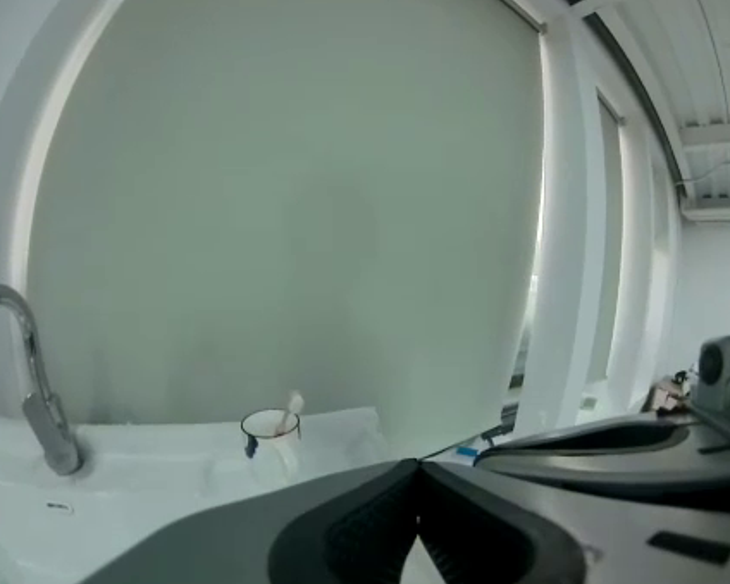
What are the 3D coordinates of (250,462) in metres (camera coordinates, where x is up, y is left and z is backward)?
(-0.214, 0.158, -0.289)

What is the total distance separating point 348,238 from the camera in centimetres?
65.5

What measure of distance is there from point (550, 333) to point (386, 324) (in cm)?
71.3

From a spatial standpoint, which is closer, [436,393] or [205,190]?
[205,190]

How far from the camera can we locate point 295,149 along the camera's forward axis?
23.35 inches

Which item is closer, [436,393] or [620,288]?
[436,393]

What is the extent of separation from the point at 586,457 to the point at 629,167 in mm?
2394

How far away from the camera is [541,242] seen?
0.960 m

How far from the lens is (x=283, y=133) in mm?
580

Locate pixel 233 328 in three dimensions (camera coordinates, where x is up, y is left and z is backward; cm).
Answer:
(-7.3, 29.3, -55.8)

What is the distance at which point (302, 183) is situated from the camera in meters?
0.605

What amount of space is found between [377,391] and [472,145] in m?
0.860

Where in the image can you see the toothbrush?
(291,405)

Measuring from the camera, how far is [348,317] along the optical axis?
0.665 meters

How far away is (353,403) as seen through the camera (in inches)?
26.88

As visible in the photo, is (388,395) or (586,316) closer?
(388,395)

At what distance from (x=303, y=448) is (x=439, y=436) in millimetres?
632

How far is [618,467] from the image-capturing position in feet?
0.143
